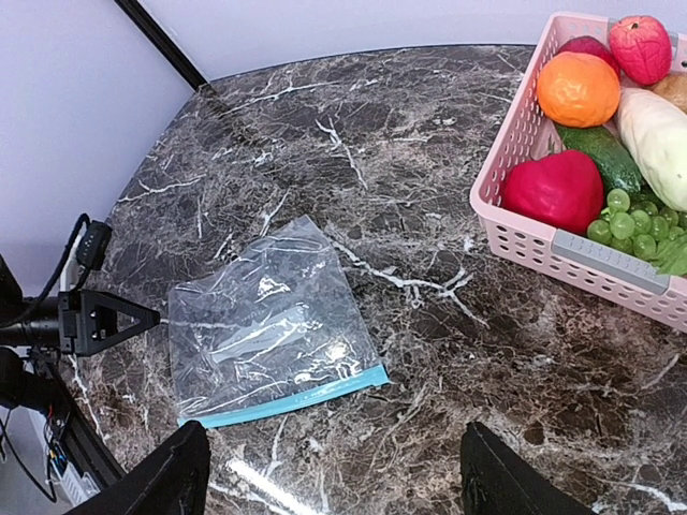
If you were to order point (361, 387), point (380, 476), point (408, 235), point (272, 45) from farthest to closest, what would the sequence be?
point (272, 45) > point (408, 235) > point (361, 387) > point (380, 476)

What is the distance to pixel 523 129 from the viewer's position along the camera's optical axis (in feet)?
0.905

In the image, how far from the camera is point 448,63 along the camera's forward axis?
1.444 feet

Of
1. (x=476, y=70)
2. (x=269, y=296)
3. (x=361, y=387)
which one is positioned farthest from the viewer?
(x=476, y=70)

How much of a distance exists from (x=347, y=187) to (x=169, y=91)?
26.00 inches

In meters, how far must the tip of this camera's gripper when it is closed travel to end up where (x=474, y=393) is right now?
0.195

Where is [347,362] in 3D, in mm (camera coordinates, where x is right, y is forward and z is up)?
(12, 306, -88)

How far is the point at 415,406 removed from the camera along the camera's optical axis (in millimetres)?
265

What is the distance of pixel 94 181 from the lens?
26.71 inches

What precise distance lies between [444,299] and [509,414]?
0.356 ft

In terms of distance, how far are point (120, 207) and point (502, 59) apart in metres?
0.729

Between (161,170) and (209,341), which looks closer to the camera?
(209,341)

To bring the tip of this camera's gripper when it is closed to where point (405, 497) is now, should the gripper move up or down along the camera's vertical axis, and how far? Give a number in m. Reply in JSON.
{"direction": "down", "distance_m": 0.127}

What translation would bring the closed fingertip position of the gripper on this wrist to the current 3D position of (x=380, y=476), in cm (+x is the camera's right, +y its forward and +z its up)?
(3.6, 15.4, -11.6)

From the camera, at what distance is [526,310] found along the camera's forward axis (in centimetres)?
26.0

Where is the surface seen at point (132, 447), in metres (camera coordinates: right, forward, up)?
(-0.245, 0.361, -0.231)

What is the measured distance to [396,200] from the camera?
0.367 m

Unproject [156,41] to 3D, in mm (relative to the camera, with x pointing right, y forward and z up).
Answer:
(-424, 704, 519)

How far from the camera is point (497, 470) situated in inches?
2.71

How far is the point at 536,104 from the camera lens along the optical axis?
0.290 meters

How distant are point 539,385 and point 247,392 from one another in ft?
0.849

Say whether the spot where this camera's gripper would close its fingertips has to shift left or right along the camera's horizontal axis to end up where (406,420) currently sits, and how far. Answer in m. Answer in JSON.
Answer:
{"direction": "right", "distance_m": 0.056}

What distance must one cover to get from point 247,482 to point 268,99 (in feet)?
1.867

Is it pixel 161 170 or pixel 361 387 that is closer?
pixel 361 387

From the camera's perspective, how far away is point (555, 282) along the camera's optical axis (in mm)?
259

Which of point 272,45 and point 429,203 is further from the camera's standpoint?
point 272,45

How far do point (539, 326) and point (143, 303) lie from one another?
487 mm
